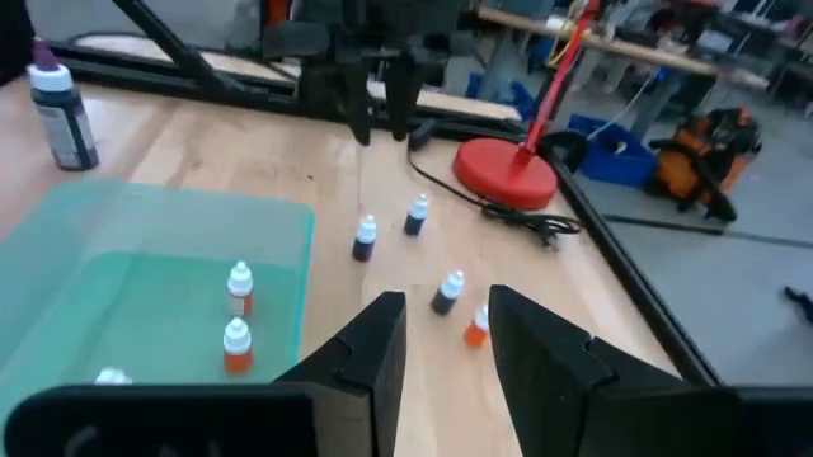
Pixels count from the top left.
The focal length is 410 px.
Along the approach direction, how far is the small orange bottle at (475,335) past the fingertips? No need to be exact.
20 cm forward.
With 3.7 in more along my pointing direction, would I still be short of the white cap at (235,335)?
Yes
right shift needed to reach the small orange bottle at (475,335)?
Yes
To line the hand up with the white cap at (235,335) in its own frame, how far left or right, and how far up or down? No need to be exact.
Aligning the claw with the white cap at (235,335) in the gripper's own frame takes 12 cm to the left and 10 cm down.
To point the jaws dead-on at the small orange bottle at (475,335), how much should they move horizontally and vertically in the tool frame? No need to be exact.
It's 5 cm to the right and 15 cm down in the gripper's frame.
